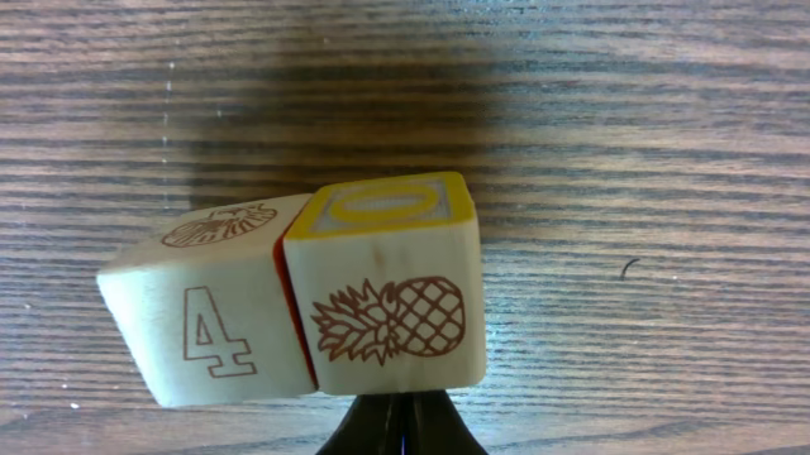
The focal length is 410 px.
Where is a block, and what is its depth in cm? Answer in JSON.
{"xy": [381, 239], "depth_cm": 6.0}
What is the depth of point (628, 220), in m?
0.090
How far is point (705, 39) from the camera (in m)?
0.076
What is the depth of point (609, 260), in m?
0.093
